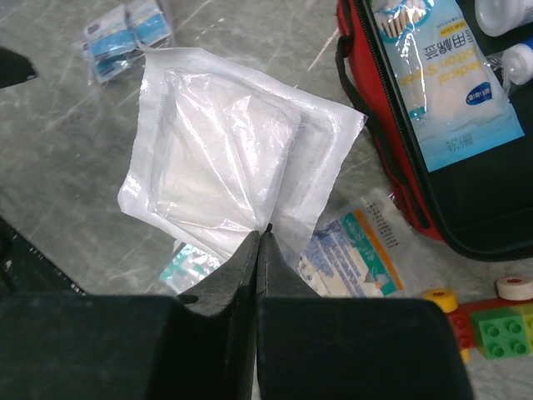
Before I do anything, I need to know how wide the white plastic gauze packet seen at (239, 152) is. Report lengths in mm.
106 millimetres
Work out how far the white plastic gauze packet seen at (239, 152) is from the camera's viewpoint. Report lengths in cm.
14.8 centimetres
